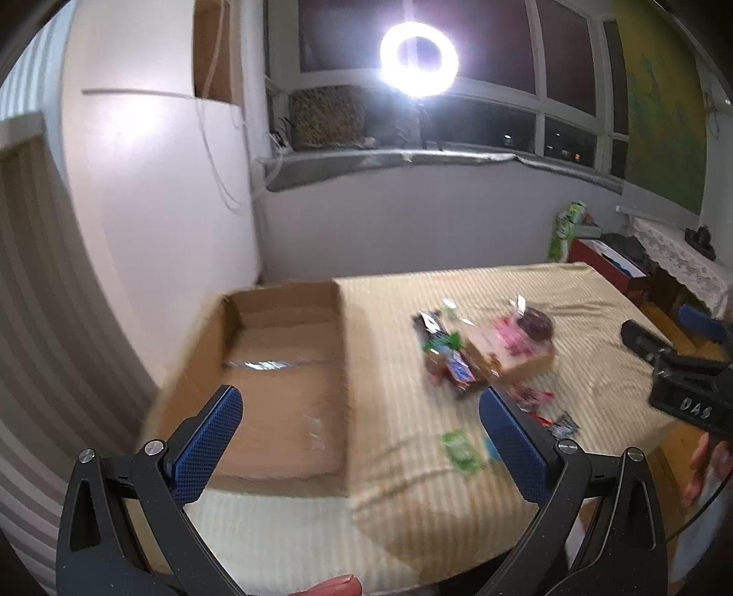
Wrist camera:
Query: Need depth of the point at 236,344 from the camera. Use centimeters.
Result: 34.9 cm
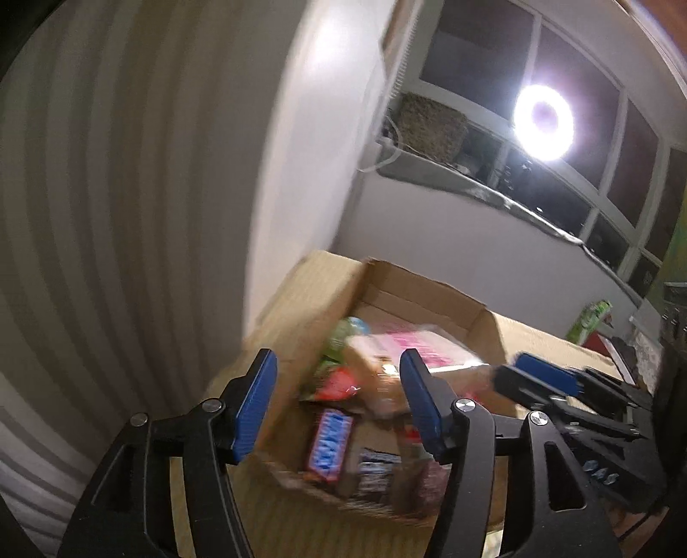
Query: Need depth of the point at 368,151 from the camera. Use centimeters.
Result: 67.4 cm
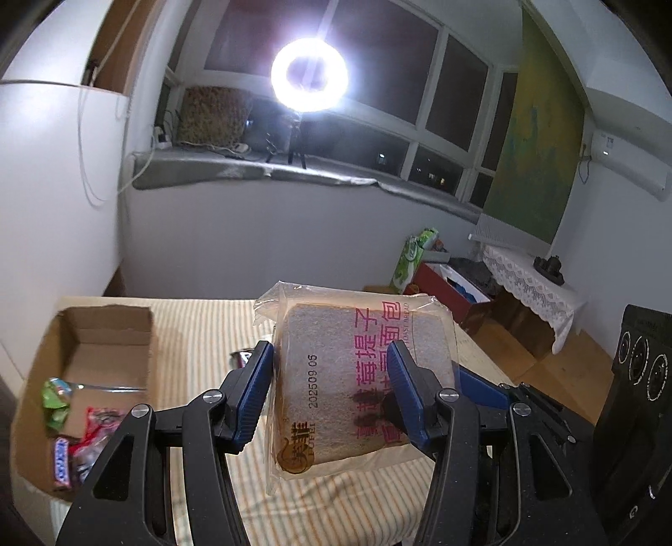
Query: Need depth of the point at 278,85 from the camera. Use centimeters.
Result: 62.6 cm
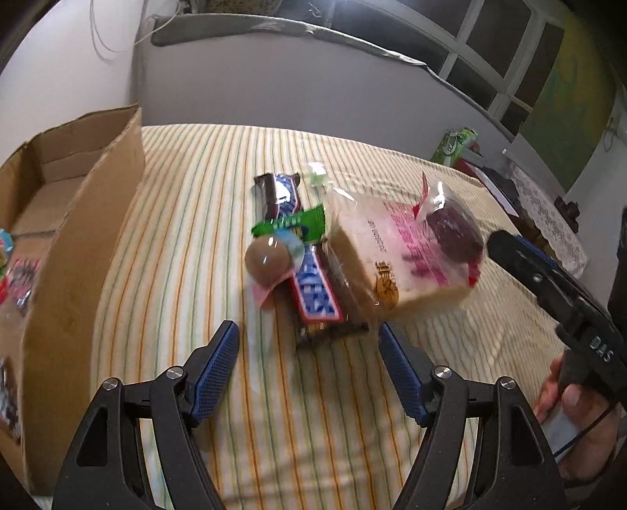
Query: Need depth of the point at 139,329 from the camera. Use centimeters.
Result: 10.0 cm
